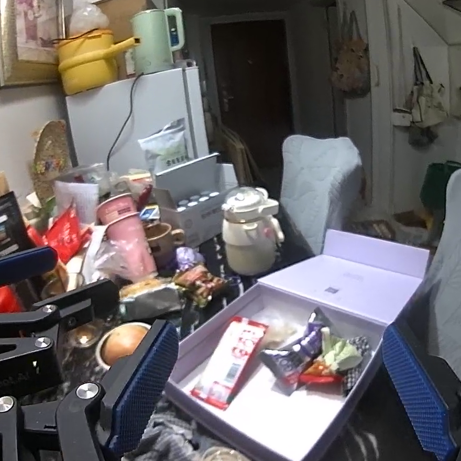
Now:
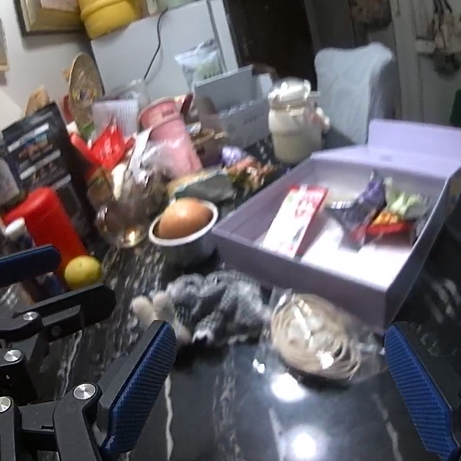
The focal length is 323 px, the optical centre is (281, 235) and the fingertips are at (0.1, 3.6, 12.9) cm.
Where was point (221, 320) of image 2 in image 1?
[157, 457]
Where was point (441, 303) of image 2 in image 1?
[360, 456]
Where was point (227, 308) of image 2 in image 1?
[161, 450]
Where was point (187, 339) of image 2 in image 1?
out of view
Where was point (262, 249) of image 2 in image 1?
[194, 401]
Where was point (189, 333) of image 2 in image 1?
out of view
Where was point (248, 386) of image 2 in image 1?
out of view
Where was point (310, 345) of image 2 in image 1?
out of view
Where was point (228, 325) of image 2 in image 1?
out of view
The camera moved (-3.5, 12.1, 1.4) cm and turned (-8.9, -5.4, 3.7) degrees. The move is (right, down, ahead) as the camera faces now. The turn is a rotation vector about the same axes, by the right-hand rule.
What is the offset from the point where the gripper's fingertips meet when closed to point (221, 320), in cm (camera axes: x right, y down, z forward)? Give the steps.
In image 1: (157, 457)
Lens distortion: too large to triangulate
Depth by eye ≈ 29.8 cm
Right of the camera ≈ -5.7 cm
Down from the camera ≈ 8.1 cm
From the fingertips = (right, down, depth) - fingertips = (-5.7, 8.1, 29.8) - (0.1, 3.6, 12.9) = (-5.8, 4.5, 16.9) cm
Between the fingers? no
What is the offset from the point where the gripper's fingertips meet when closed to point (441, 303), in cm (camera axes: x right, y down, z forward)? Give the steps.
In image 1: (360, 456)
Lens distortion: too large to triangulate
Depth by eye ≈ 29.5 cm
Right of the camera ≈ 16.3 cm
Down from the camera ≈ 6.8 cm
From the fingertips = (right, down, depth) - fingertips = (16.3, 6.8, 29.5) - (0.1, 3.6, 12.9) = (16.2, 3.2, 16.6) cm
Between the fingers? no
